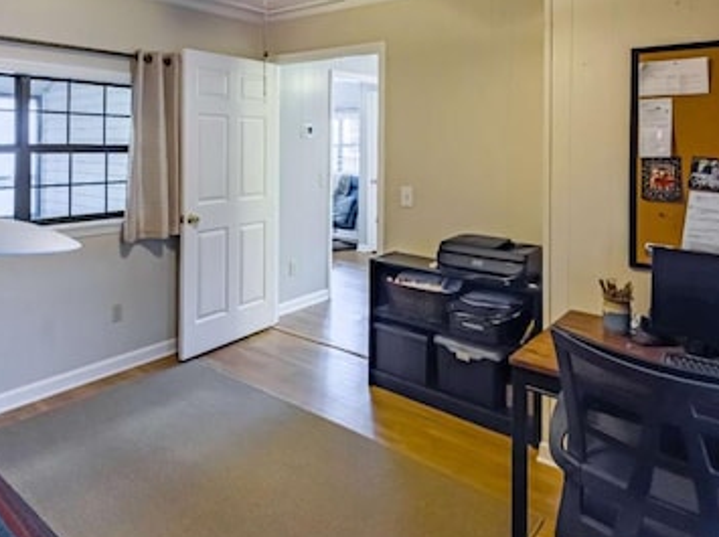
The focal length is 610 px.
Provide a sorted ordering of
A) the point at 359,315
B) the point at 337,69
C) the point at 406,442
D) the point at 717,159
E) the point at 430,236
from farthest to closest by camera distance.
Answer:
the point at 337,69 → the point at 359,315 → the point at 430,236 → the point at 406,442 → the point at 717,159

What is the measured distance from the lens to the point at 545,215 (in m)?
2.97

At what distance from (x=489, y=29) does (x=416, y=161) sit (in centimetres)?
87

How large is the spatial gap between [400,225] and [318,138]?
1816mm

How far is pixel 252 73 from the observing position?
417 centimetres

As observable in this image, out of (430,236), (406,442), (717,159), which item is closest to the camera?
(717,159)

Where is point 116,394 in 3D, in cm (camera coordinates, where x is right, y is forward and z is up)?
(-138, 335, -71)

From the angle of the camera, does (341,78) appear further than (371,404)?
Yes

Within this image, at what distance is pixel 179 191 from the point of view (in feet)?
12.2

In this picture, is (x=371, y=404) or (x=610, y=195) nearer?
(x=610, y=195)

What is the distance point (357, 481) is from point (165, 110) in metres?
2.35

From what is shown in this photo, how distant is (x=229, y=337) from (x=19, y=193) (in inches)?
68.5

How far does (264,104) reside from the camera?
4343 mm

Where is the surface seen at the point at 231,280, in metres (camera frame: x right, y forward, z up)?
(-0.91, 4.21, -0.08)

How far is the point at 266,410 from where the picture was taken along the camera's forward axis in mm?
3353

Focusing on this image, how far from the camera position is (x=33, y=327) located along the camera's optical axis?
3.19 meters

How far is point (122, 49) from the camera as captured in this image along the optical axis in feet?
11.1

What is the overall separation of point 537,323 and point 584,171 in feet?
2.74

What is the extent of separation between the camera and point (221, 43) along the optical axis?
13.4 feet

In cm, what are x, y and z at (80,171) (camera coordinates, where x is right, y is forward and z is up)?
(-167, 339, 58)

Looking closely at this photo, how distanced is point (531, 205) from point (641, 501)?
210 centimetres

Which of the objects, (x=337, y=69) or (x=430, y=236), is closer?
(x=430, y=236)

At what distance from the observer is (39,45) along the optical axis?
2.98 meters
